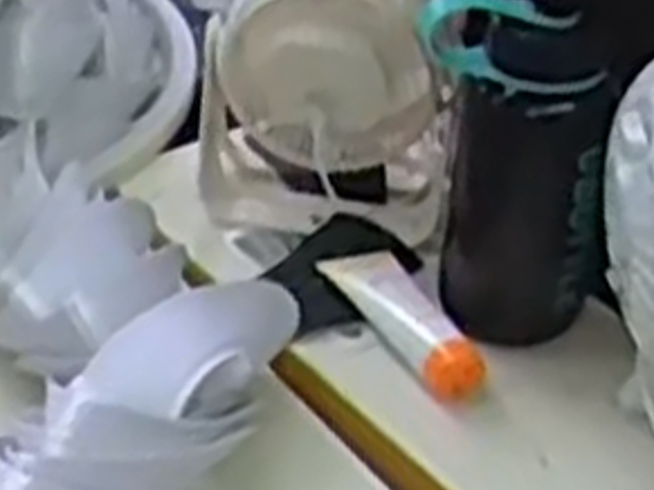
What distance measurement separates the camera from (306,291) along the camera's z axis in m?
1.089

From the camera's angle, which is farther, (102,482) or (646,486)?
(646,486)

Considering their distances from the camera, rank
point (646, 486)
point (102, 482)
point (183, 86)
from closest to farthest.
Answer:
point (102, 482) < point (646, 486) < point (183, 86)

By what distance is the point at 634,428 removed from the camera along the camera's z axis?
983 millimetres

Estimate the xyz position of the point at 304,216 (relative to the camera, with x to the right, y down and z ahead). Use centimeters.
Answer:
(-1.6, -1.9, 117.2)

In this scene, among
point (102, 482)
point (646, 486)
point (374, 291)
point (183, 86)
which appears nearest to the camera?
point (102, 482)

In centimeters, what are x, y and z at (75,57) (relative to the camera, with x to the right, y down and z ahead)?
(-17.8, -13.3, 120.5)

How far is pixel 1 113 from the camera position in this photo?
1.176 m

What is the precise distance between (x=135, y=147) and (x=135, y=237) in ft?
0.499

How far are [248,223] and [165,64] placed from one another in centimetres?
21.3

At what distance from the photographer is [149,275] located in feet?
3.430

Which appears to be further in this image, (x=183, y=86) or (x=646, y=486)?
(x=183, y=86)

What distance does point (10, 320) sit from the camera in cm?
99.2

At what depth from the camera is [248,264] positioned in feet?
3.736

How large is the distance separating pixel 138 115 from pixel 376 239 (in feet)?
0.738

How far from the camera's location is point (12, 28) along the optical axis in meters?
1.158

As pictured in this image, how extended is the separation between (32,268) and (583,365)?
0.336m

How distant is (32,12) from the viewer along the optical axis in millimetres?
1168

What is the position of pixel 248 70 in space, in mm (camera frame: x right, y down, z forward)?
(-52, -114, 1121)

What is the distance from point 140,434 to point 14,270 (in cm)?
16.1

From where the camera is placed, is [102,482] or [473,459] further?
[473,459]

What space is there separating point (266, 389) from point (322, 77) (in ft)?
0.683

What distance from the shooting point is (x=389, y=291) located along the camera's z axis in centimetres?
105.5
